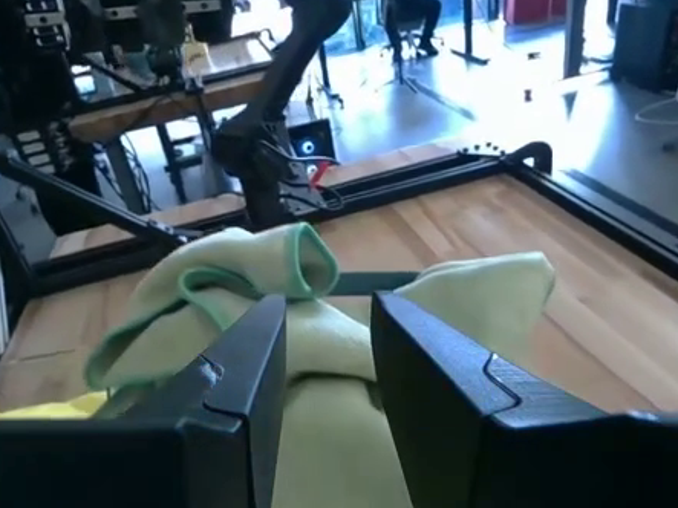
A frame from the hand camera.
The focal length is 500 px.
forward reach from the fingertips to the green towels located at (250, 268):
0.117 meters.
the green towels located at (250, 268) side-to-side offset from the jaws:
Left 0.031 meters.
